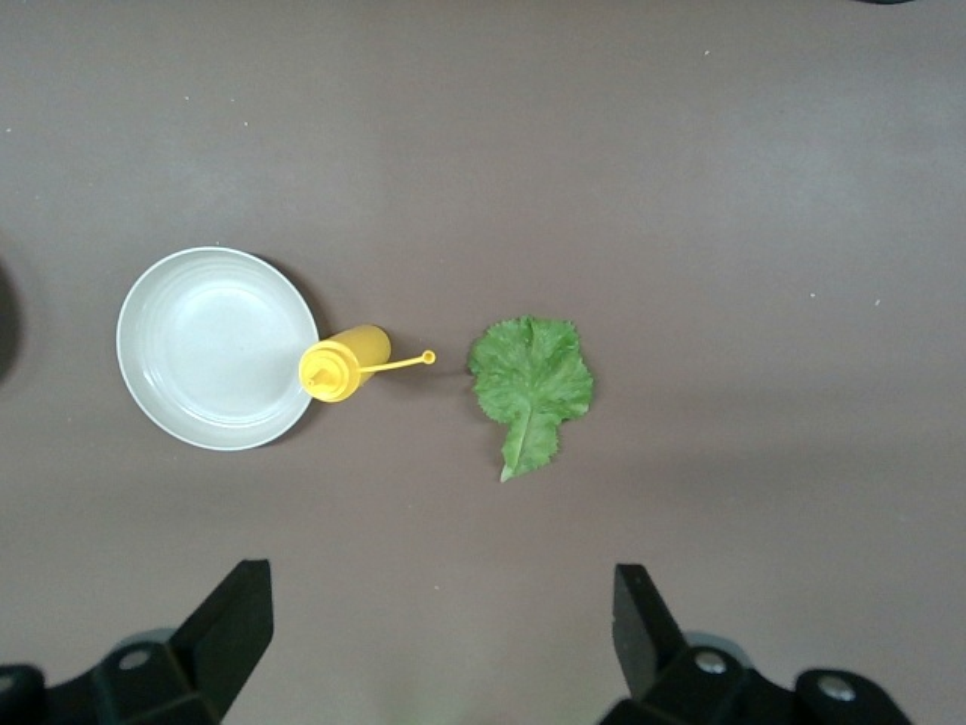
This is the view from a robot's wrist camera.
Tell me the gap between the fingertips and the green lettuce leaf at pixel 535,384. Use centimeters.
The gap between the jaw tips and the green lettuce leaf at pixel 535,384 is about 41 centimetres.
